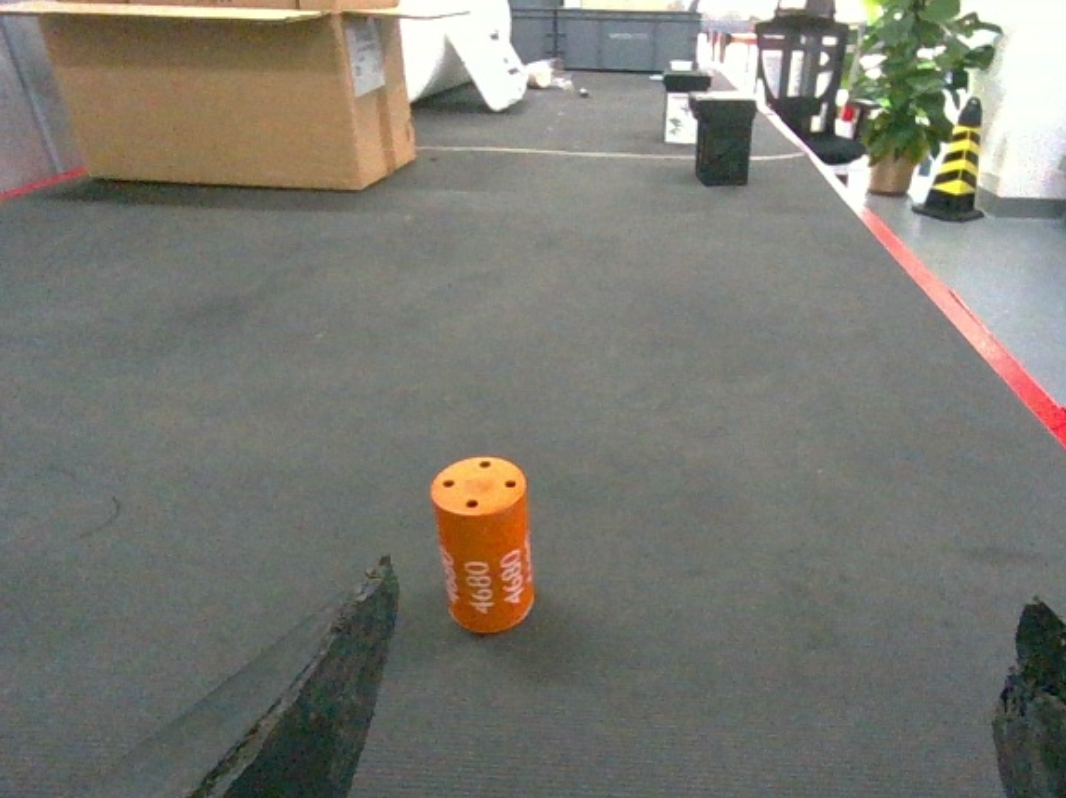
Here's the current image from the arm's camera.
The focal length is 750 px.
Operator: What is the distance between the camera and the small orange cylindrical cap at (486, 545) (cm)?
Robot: About 35 centimeters.
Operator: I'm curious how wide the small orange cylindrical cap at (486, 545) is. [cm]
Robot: About 4 centimeters.
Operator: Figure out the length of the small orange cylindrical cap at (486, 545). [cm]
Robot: About 9 centimeters.
